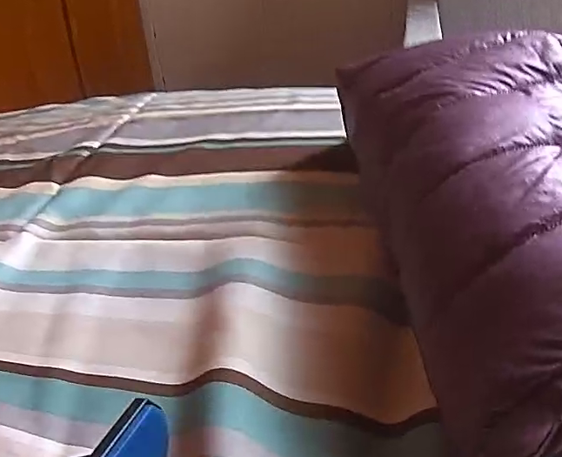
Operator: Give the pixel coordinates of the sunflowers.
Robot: I can't tell, because I don't see any sunflowers.
